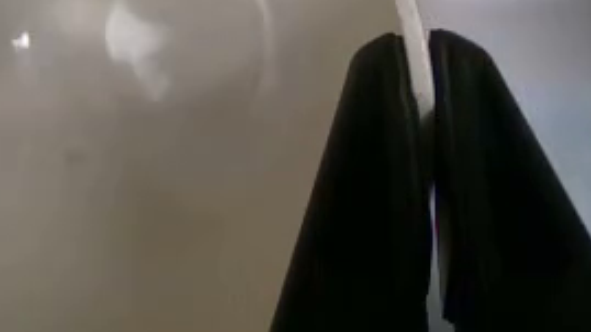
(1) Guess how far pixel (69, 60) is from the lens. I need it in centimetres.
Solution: 19.3 cm.
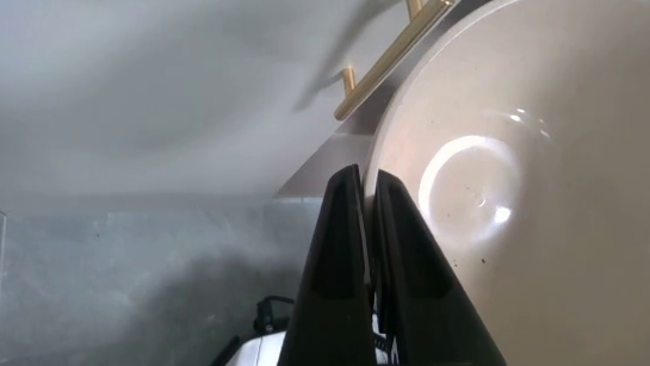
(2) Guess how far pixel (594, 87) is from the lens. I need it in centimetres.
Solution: 14.6 cm.
